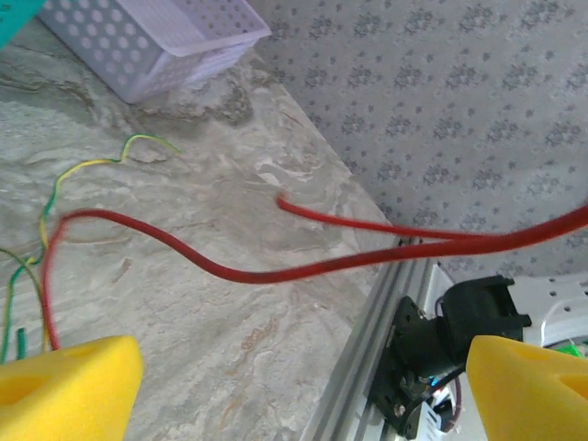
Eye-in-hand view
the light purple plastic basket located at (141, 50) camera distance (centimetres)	31.3
